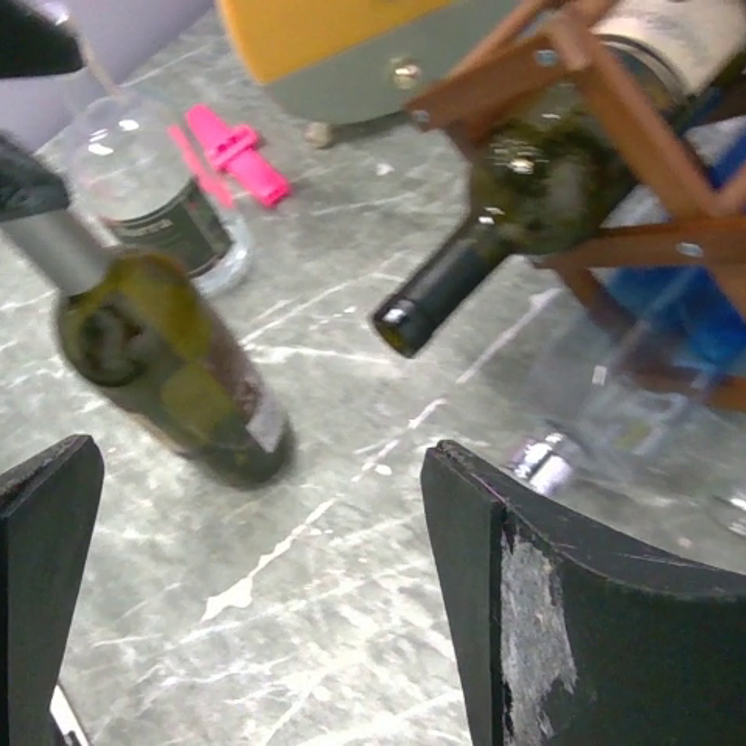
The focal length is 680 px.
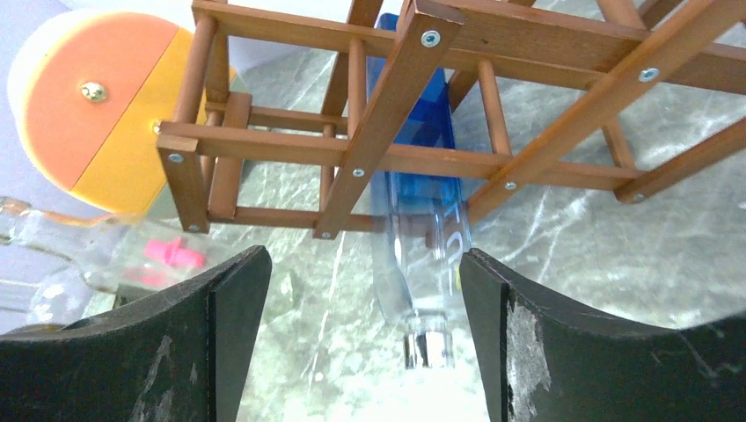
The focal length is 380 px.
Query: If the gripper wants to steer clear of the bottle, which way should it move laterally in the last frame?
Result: right
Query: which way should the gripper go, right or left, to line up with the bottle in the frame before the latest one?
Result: left
